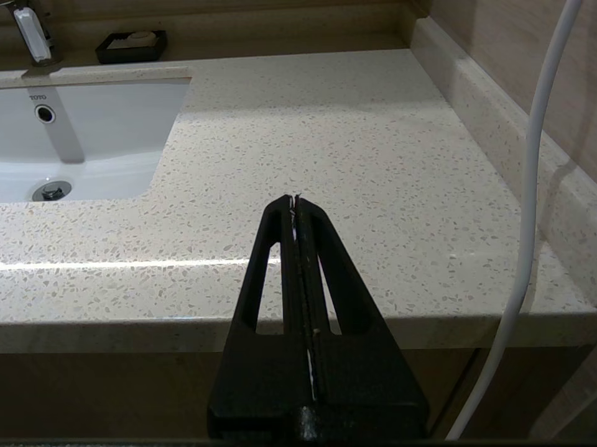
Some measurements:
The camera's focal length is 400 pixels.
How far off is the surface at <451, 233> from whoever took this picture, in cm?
27.5 cm from the camera.
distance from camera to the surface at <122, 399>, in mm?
The depth is 301 mm.
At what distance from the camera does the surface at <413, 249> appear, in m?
Roughly 0.264 m from the viewpoint.
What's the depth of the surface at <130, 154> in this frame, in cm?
About 57.9 cm.
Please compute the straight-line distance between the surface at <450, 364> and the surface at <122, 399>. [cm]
It's about 24.3 cm.
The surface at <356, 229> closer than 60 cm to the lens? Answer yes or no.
yes
